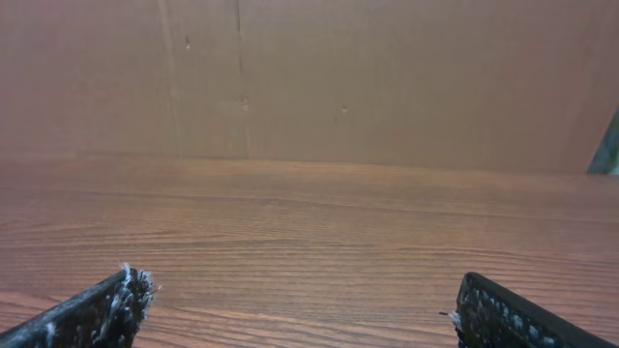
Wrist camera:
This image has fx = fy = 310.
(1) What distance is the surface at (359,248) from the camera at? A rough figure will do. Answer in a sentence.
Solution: The surface at (359,248) sits 16in from the camera.
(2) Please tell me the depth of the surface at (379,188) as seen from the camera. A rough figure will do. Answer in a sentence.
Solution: The depth at the surface at (379,188) is 21in.
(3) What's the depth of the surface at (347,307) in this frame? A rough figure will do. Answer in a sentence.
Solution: Looking through the camera, the surface at (347,307) is about 12in away.
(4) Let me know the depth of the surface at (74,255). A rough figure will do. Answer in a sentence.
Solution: The surface at (74,255) lies at roughly 15in from the camera.
